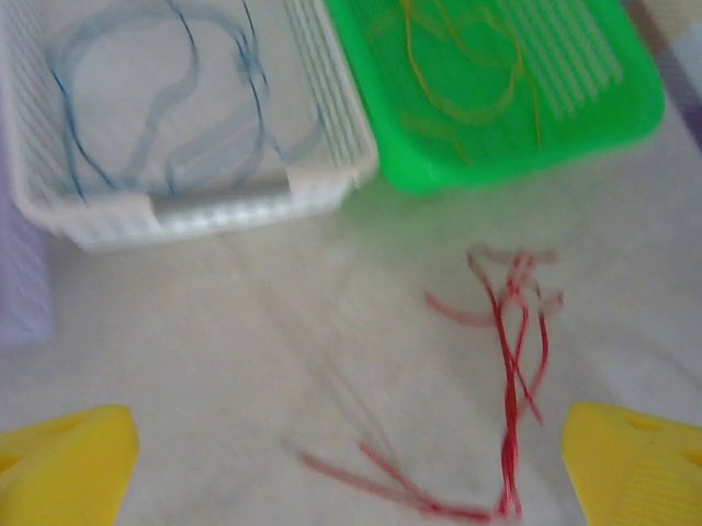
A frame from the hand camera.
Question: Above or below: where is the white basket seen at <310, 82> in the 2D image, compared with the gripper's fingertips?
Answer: above

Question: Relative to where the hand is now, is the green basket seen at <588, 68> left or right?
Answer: right

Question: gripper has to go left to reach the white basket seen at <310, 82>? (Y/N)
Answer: Y

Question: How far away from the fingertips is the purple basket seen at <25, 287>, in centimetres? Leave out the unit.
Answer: 22.7

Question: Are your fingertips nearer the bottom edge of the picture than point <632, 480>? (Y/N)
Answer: N

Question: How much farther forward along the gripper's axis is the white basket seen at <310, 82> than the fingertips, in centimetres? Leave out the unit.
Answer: 32.9

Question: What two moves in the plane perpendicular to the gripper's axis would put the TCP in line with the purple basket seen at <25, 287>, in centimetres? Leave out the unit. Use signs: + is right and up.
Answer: (-17.6, -4.2)

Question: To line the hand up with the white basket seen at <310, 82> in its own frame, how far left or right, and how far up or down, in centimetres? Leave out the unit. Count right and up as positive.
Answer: (-2.9, 5.1)

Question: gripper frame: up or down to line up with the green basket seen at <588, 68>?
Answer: up

